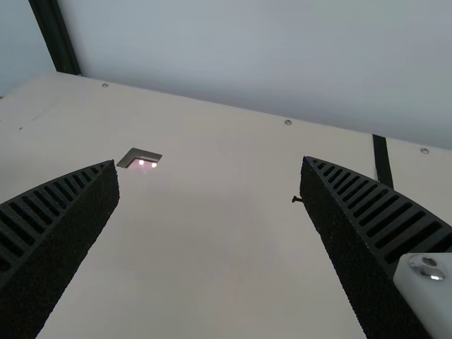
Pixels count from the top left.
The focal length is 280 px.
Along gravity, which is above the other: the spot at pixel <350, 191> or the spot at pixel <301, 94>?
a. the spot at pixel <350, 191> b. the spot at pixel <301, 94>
a
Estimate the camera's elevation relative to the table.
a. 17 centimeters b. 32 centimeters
b
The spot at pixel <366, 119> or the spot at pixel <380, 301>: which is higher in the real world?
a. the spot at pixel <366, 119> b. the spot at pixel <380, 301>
b
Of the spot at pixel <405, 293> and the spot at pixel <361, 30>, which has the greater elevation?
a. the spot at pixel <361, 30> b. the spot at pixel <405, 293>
b
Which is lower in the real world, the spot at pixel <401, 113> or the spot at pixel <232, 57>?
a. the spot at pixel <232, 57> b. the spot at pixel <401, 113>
b
